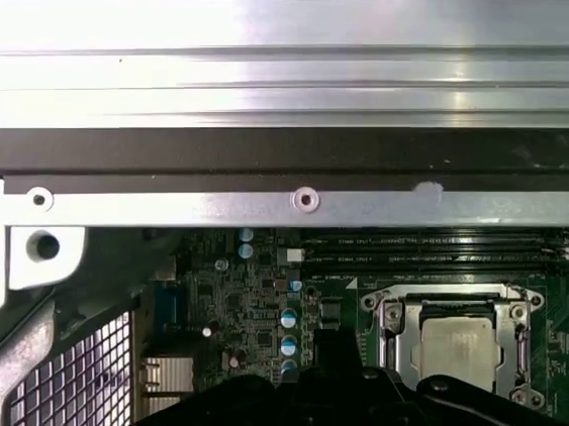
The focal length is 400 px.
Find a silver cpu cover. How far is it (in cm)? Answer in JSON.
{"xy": [467, 332], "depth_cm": 21.5}
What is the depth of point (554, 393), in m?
0.223
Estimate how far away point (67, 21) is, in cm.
24.4
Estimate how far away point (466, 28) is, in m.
0.246
